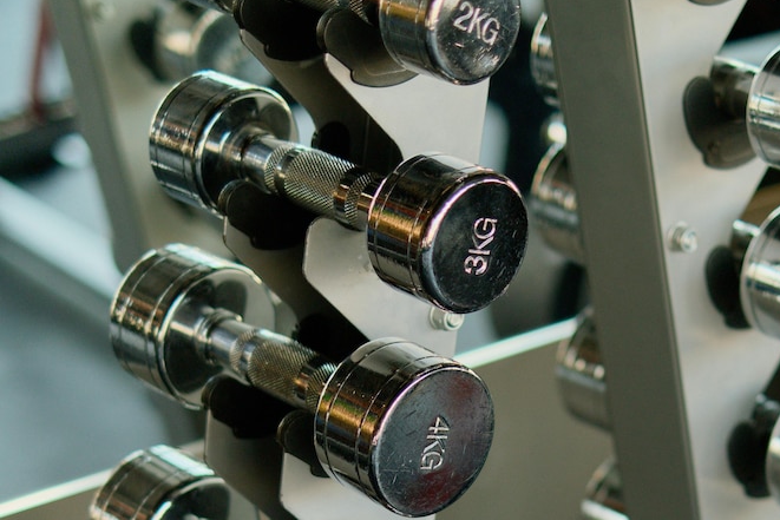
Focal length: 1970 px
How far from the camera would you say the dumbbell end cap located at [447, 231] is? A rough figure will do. Around 1002 mm
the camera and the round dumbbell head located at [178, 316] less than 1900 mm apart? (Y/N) Y
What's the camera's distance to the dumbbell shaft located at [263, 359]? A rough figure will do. Around 1106 mm
